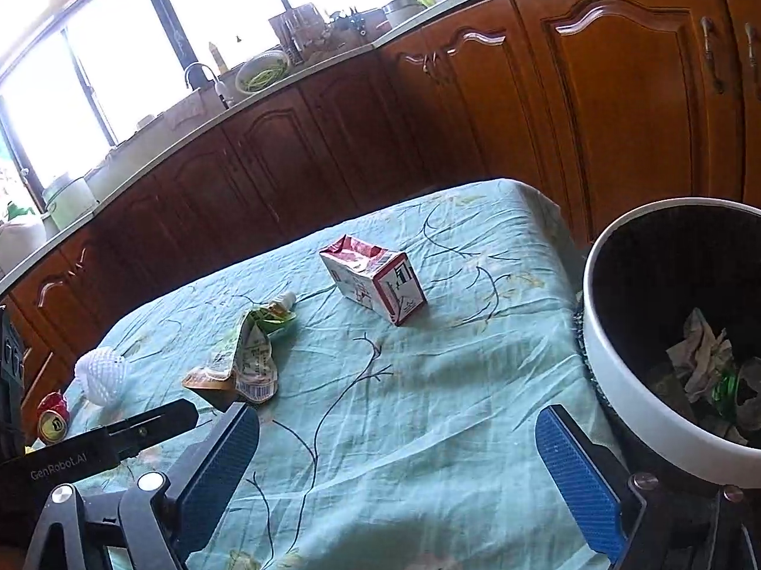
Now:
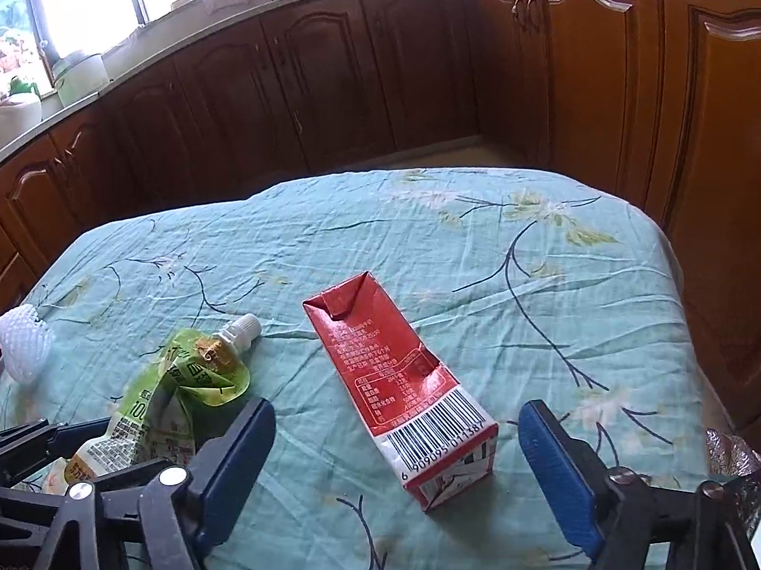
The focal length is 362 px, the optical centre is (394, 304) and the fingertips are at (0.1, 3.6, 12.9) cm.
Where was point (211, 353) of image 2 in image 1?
[271, 307]
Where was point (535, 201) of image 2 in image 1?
[439, 197]
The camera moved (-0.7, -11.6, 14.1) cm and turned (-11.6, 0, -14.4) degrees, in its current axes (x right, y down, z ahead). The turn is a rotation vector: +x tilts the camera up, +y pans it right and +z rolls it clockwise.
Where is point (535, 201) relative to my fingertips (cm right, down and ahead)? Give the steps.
Same point in image 1: (439, 197)
Lens distortion: small
Corrected for the turn = (439, 197) rotated by (11.6, 0, 14.4) degrees = (480, 128)
Shift in y = 128 - 201 = -73 px
Pixels from centre = 128 - 304 = -176 px
Depth = (focal length · move down - pixels from centre · move ahead) / shift = (362 · (-11.6) - (-176) · 14.1) / (-73) = (-4199.2 - (-2481.6)) / (-73) = -1717.6 / (-73) = 23.5 cm
Right of the camera ≈ 10.0 cm
Down from the camera ≈ -7.3 cm
From the fingertips = (right, down, depth) - fingertips = (10.0, -7.3, 23.5) - (0.1, 3.6, 12.9) = (9.9, -10.9, 10.6) cm
Would closing now pinch that exact spot? no
